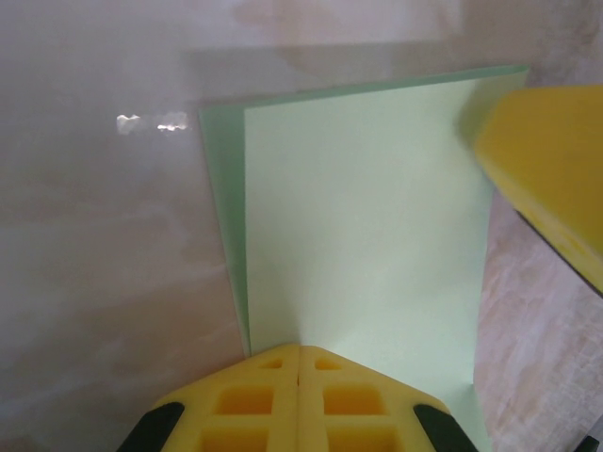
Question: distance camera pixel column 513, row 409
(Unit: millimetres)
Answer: 215 mm

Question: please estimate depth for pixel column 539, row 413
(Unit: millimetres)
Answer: 253 mm

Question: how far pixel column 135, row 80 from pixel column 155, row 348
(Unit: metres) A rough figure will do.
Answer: 0.05 m

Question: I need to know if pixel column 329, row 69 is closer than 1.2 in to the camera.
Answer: No

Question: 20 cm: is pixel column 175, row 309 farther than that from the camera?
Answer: No

